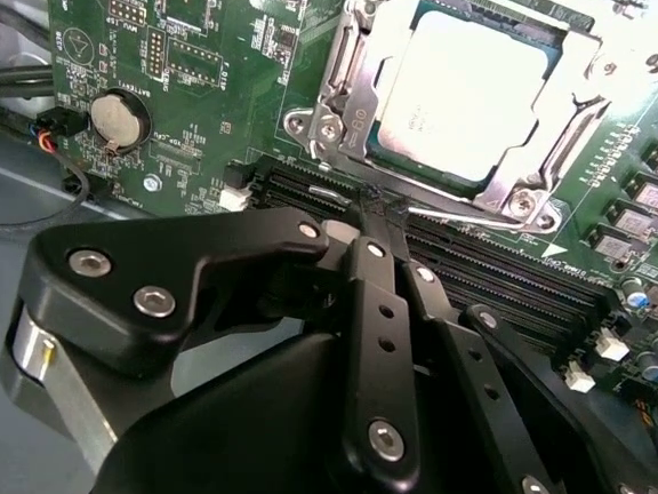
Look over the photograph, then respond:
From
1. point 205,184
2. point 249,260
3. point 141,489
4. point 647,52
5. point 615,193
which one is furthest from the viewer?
point 205,184

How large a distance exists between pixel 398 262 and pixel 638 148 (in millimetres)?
85

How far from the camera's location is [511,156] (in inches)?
5.58

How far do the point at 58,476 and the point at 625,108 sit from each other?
0.19 m

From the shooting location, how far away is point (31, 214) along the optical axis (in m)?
0.18

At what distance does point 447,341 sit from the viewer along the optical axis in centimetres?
9.5

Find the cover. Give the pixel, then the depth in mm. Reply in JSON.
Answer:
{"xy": [512, 174], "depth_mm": 145}

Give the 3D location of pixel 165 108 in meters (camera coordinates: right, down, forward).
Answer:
(-0.061, -0.052, 0.170)

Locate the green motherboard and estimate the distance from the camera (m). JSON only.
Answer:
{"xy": [213, 60], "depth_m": 0.155}

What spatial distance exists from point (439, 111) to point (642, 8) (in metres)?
0.06

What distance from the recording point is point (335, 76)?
5.62 inches

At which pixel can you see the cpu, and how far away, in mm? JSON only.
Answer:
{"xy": [465, 87], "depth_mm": 133}

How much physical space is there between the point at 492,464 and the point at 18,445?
0.387 feet

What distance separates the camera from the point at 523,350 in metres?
0.11

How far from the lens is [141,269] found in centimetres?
7.7

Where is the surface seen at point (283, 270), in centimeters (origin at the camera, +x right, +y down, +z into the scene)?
(-1.1, 0.6, 10.8)

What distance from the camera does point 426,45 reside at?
130 mm

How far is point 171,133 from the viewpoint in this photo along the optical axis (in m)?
0.17

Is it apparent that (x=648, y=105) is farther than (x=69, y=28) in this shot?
No

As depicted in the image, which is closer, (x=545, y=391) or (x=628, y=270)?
(x=545, y=391)
